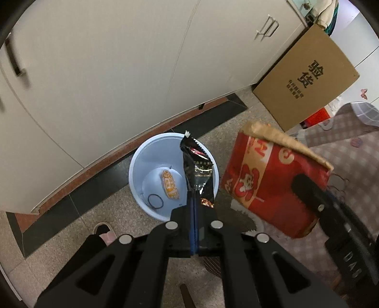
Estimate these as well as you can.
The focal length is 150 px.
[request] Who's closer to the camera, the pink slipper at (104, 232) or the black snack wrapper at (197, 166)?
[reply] Closer: the black snack wrapper
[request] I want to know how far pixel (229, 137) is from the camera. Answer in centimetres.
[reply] It's about 82 cm away.
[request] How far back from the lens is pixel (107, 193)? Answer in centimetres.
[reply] I'd estimate 54 cm.
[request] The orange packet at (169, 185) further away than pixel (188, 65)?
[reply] Yes
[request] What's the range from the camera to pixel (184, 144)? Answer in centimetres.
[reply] It's about 13 cm away.
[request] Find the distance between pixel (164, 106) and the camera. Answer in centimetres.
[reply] The camera is 53 cm from pixel (164, 106).
